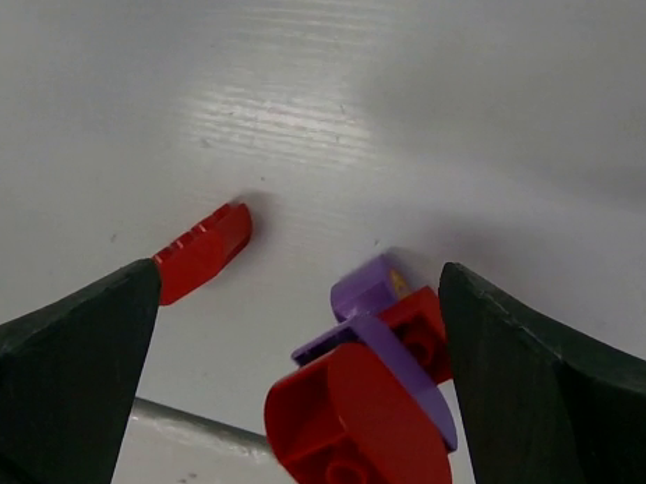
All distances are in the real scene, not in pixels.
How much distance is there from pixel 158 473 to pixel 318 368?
0.765 ft

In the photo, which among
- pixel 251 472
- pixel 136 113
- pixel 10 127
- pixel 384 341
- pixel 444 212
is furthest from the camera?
pixel 251 472

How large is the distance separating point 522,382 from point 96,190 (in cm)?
25.2

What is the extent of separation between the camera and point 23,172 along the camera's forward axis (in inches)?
11.67

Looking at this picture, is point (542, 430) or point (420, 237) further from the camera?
point (420, 237)

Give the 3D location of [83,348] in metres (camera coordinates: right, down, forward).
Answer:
(-0.046, 0.020, 0.105)

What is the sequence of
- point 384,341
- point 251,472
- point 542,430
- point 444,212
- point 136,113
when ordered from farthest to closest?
1. point 251,472
2. point 136,113
3. point 444,212
4. point 384,341
5. point 542,430

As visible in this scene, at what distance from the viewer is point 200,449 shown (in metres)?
0.338

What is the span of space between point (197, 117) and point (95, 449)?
17.0 centimetres

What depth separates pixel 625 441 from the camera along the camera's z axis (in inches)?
2.39

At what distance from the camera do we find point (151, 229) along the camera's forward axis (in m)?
0.285

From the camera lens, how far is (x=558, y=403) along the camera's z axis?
0.077 meters

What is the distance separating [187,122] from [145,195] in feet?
0.162

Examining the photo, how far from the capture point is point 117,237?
29.4cm

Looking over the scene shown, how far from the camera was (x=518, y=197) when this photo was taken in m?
0.220

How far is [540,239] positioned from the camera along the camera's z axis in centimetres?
22.4

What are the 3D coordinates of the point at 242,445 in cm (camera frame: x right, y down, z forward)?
(-4.8, 11.9, 32.7)

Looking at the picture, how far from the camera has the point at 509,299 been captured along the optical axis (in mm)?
116

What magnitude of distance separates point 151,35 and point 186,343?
0.544ft

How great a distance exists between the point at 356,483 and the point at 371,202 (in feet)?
0.372

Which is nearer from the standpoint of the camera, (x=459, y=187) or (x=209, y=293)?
(x=459, y=187)

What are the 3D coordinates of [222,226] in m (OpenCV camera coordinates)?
(-0.045, -0.007, 0.243)

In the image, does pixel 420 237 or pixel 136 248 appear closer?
pixel 420 237
